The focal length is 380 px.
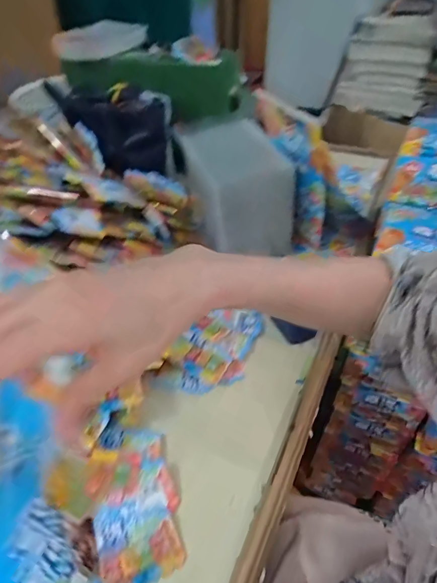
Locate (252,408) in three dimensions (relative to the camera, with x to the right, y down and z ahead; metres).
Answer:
(0.055, 0.188, 0.617)

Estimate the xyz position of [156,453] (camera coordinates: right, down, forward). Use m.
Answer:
(-0.082, 0.217, 0.511)

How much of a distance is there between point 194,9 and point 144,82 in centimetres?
30.9

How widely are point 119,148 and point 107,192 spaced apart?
0.14m

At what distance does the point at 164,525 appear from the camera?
0.45 meters

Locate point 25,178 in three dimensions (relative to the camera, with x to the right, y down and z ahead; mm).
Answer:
(-359, -209, 711)

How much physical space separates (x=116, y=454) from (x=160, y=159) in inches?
25.66

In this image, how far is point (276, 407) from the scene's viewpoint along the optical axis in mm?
608

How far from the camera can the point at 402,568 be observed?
0.35 m

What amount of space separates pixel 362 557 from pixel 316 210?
1.780 feet

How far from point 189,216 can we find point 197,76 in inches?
12.13

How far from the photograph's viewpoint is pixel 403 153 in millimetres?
634

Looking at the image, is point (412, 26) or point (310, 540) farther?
point (412, 26)

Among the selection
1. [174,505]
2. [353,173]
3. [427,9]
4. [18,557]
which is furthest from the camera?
[427,9]

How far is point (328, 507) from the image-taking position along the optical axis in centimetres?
51.6

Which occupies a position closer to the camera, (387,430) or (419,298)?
(419,298)

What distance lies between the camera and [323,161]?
0.62m

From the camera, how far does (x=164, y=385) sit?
59.4 centimetres

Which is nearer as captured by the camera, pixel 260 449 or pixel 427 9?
pixel 260 449

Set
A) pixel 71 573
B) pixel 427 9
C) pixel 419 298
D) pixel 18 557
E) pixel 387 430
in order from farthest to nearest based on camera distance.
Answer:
pixel 427 9 → pixel 387 430 → pixel 419 298 → pixel 71 573 → pixel 18 557

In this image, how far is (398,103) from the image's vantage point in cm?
201.7

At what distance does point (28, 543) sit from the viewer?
23.7cm

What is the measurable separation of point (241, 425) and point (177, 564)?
0.23 m
